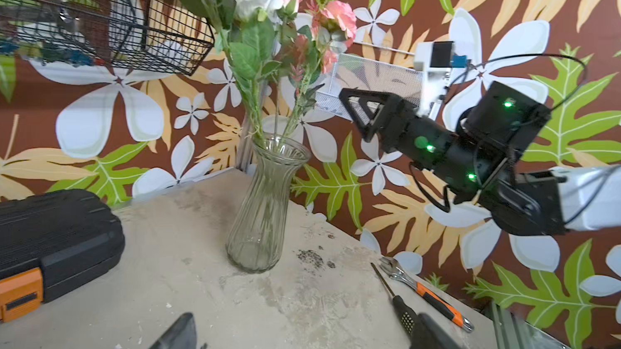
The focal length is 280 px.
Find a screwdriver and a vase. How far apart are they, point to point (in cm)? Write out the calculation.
Screwdriver: pixel (406, 316), depth ≈ 48.5 cm
Vase: pixel (254, 246), depth ≈ 46.9 cm
Gap across the image ≈ 28.7 cm
Depth gap = 48.5 - 46.9 = 1.6 cm
Total distance = √(gap across the image² + depth gap²) = √(28.7² + 1.6²) = 28.7 cm
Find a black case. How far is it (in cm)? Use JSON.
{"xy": [57, 233], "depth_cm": 35.3}
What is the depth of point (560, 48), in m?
0.490
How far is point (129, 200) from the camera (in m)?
0.584
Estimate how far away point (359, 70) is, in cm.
66.3
